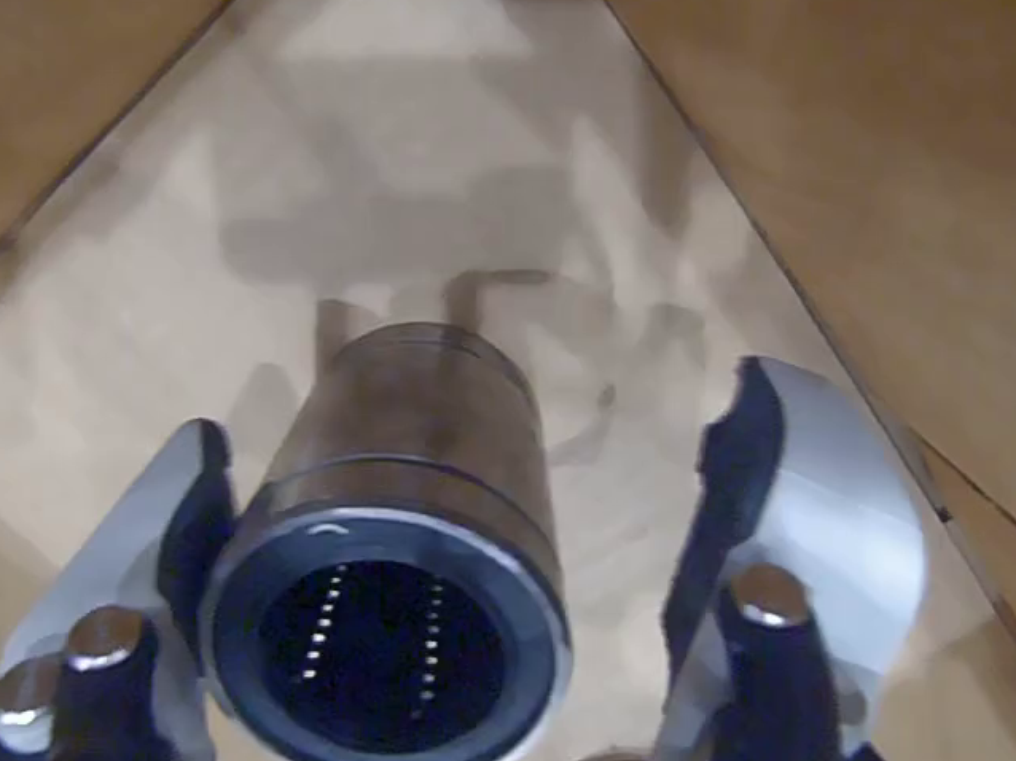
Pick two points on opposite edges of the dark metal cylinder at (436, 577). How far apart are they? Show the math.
Real size ≈ 4.5 cm
Opposite edges: (264, 482), (569, 651)
Size in the image = √((569 - 264)² + (651 - 482)²) = 349 px
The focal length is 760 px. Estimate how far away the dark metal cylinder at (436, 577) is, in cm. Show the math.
Distance from the camera = focal length · real size / size in the image = 760 · 4.5 / 349 = 9.8 cm
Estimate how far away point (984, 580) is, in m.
0.168
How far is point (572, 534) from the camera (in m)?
0.169
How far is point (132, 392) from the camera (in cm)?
16.0
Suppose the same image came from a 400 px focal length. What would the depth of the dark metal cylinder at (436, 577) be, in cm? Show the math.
Distance from the camera = focal length · real size / size in the image = 400 · 4.5 / 349 = 5.2 cm
